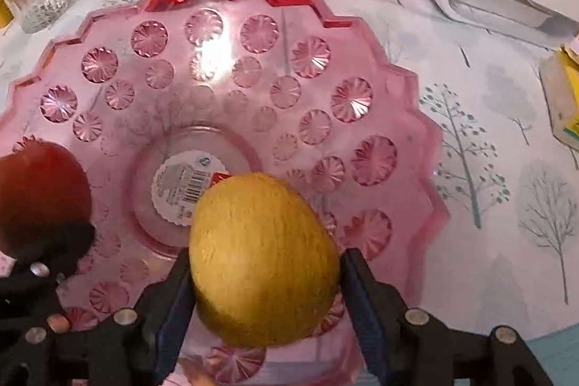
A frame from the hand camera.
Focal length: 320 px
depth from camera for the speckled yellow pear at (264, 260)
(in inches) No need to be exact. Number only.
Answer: 4
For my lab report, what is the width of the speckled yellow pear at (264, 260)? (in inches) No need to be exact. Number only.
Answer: 2
